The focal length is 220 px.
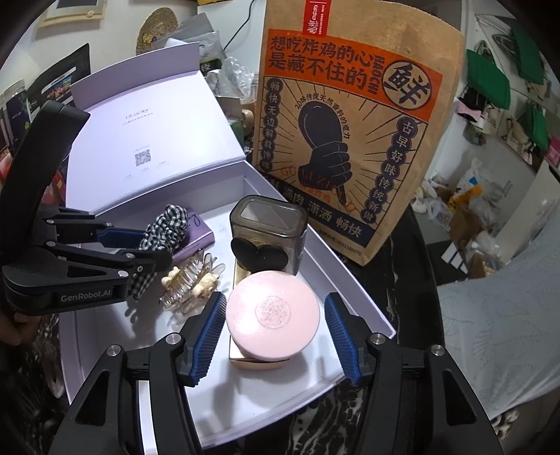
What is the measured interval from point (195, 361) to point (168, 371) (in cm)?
1.2

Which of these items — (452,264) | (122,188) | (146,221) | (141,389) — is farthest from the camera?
(452,264)

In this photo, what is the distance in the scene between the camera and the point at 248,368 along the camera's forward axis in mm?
131

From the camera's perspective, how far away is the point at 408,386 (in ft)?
0.423

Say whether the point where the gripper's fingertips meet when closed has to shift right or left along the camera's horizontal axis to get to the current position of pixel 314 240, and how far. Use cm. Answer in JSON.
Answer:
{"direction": "right", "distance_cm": 2.9}

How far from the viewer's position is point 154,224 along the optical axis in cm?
17.7

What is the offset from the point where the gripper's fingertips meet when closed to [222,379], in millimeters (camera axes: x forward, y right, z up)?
(6, -42, -70)

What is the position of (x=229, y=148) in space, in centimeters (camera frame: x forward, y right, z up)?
(22.5, -5.2, 10.2)

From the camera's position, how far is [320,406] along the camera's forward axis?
0.126m

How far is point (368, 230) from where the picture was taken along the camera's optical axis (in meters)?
0.181

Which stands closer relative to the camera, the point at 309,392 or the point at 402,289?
the point at 309,392

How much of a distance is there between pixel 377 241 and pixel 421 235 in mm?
128

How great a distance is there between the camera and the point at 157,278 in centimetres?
18.6

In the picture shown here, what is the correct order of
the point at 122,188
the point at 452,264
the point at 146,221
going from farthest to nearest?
the point at 452,264
the point at 146,221
the point at 122,188

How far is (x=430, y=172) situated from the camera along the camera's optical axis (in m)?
1.458

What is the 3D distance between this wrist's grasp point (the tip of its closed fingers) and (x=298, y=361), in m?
0.063

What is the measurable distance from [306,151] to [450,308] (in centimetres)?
58.6

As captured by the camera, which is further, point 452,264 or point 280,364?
point 452,264

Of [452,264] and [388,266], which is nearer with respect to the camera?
[388,266]

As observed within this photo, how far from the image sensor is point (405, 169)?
12.9 cm

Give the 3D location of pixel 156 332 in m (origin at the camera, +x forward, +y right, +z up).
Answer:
(0.153, -0.103, -0.081)

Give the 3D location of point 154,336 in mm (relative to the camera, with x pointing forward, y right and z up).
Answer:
(151, -104, -84)

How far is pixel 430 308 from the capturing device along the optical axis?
0.180 m

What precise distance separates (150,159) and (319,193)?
0.604 ft

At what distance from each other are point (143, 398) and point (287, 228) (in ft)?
0.577

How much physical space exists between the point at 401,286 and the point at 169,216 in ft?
0.795

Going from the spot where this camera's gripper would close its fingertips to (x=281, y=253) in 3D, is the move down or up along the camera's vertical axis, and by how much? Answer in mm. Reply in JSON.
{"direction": "up", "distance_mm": 29}
